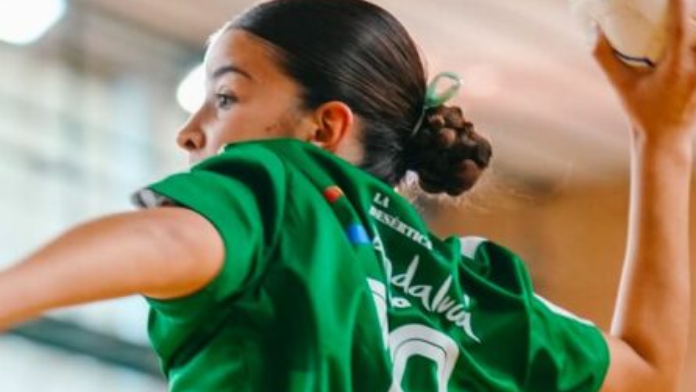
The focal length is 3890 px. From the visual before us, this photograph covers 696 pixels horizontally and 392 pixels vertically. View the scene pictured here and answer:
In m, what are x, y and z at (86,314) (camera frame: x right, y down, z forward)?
(-0.96, 0.44, 14.37)

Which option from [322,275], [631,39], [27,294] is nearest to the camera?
[27,294]

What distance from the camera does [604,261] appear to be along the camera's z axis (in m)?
18.0

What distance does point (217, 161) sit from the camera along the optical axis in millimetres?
3500

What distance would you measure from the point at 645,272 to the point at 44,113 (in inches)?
395

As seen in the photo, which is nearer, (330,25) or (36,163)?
(330,25)

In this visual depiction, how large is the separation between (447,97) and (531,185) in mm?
13764

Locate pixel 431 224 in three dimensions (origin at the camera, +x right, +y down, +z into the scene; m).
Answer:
(0.38, 0.13, 17.63)

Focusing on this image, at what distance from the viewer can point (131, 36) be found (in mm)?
14954

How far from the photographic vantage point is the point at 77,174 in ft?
47.7

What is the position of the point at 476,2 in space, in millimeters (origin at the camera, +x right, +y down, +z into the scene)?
(464, -698, 14047)

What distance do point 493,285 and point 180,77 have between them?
11471mm

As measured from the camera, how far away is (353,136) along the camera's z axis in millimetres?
3942

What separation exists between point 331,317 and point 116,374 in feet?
36.3

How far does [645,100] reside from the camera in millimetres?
4471

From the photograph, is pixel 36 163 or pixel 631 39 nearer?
pixel 631 39

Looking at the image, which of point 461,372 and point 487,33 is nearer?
point 461,372

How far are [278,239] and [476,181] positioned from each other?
2.66ft

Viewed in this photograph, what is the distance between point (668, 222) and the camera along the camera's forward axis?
4.52 metres

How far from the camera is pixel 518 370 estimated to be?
4.06m

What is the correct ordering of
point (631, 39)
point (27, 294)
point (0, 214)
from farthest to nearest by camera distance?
point (0, 214)
point (631, 39)
point (27, 294)

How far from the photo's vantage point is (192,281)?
323 cm

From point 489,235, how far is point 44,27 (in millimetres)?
4129
